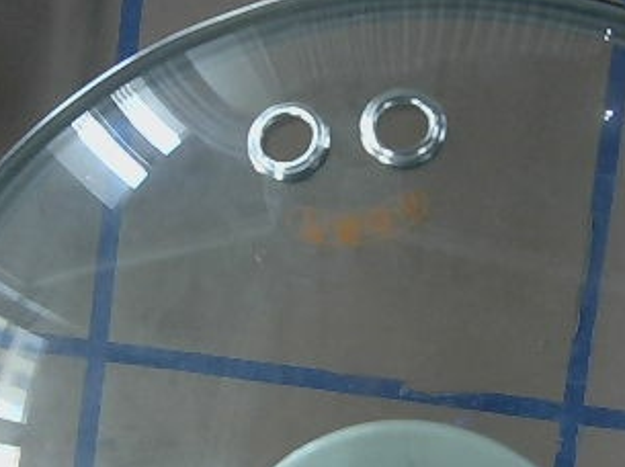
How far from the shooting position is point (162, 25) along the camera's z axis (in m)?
0.464

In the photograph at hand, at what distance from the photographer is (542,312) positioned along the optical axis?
1.383 ft

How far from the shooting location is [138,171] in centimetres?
21.8

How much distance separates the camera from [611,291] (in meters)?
0.436

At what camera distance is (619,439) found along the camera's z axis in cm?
45.9

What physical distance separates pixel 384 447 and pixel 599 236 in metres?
0.258

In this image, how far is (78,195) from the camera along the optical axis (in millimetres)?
217

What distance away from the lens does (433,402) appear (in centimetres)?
38.9

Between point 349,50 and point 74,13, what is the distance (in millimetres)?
296

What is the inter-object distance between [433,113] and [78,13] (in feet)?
0.963

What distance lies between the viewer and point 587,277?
1.372 feet

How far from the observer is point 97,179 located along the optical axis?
21.6 cm

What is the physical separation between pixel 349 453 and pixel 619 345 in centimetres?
33.3

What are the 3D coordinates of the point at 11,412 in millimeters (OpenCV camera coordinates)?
(-71, 42, 224)

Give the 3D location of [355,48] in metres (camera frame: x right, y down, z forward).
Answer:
(0.009, -0.040, 0.205)

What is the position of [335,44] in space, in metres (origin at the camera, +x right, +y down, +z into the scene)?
(0.005, -0.041, 0.204)
